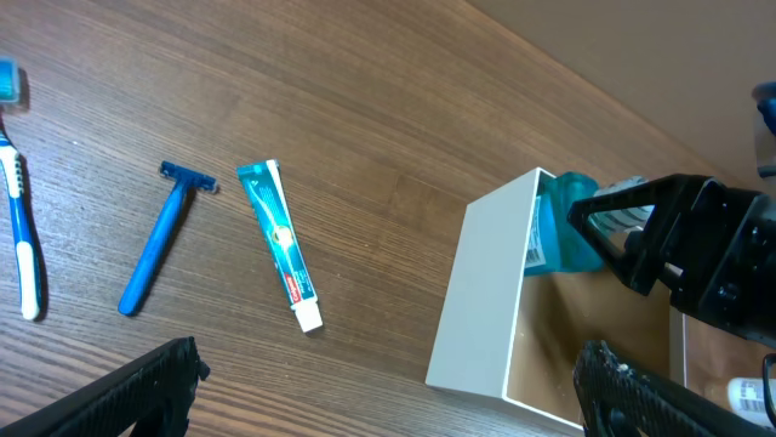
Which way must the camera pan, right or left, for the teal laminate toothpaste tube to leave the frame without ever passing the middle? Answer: right
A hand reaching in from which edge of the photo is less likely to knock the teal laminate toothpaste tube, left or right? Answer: right
